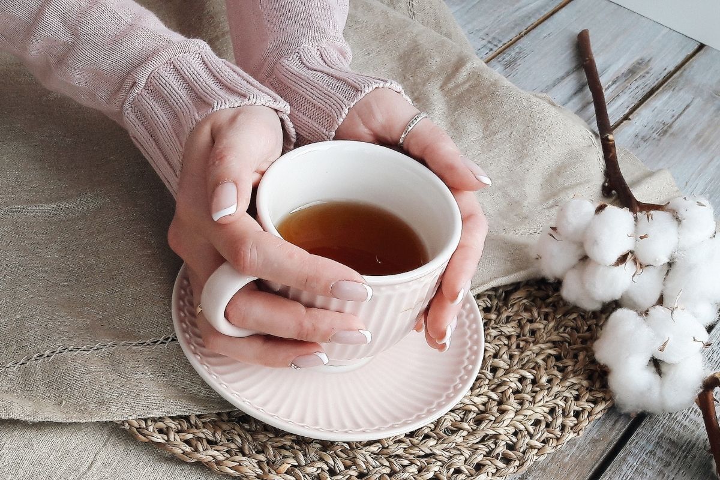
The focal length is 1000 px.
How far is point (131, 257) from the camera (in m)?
0.521
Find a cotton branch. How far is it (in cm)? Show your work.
Position in the image: (608, 134)
Endpoints: (579, 33), (630, 211)
Size in the image = √((630 - 579)² + (211 - 33)²) = 185 px
Physical size ≈ 11.8 cm
Depth = focal length × physical size / size in the image = 1000 × 11.8 / 185 = 63.8 cm
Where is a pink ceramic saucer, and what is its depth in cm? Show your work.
Position in the image: (349, 393)
Endpoints: (198, 372), (470, 385)
Size in the image = √((470 - 198)² + (385 - 372)²) = 272 px
Physical size ≈ 12.7 cm
Depth = focal length × physical size / size in the image = 1000 × 12.7 / 272 = 46.7 cm
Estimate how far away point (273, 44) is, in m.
0.543
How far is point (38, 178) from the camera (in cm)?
55.3
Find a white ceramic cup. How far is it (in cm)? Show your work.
Position in the image: (367, 188)
Endpoints: (213, 326), (440, 181)
Size in the image = √((440 - 213)² + (326 - 181)²) = 269 px
Physical size ≈ 12.3 cm
Depth = focal length × physical size / size in the image = 1000 × 12.3 / 269 = 45.7 cm
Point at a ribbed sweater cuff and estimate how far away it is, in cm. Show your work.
Position in the image: (190, 105)
Endpoints: (129, 132), (255, 80)
Size in the image = √((255 - 129)² + (132 - 80)²) = 136 px
Physical size ≈ 6.7 cm
Depth = focal length × physical size / size in the image = 1000 × 6.7 / 136 = 49.3 cm
